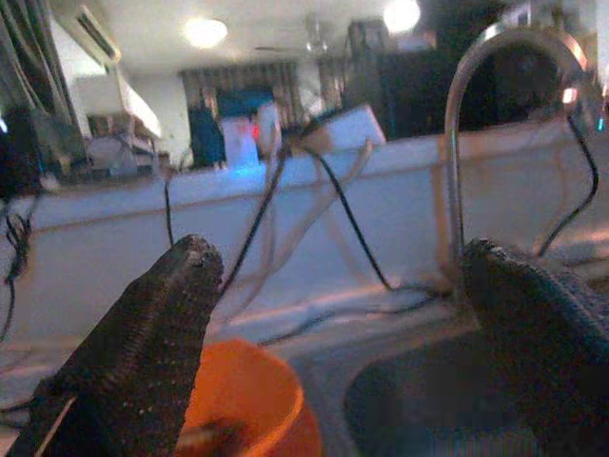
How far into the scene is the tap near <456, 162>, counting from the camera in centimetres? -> About 49.4 cm from the camera.
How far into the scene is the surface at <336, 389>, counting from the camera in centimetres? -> About 40.4 cm from the camera.
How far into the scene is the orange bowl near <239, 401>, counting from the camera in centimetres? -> About 35.8 cm from the camera.
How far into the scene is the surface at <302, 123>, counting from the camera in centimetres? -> About 52.4 cm from the camera.
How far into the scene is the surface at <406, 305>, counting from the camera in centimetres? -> About 54.8 cm from the camera.
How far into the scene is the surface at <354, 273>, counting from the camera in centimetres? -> About 54.2 cm from the camera.
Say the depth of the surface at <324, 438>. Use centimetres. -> It's 33.6 cm away.
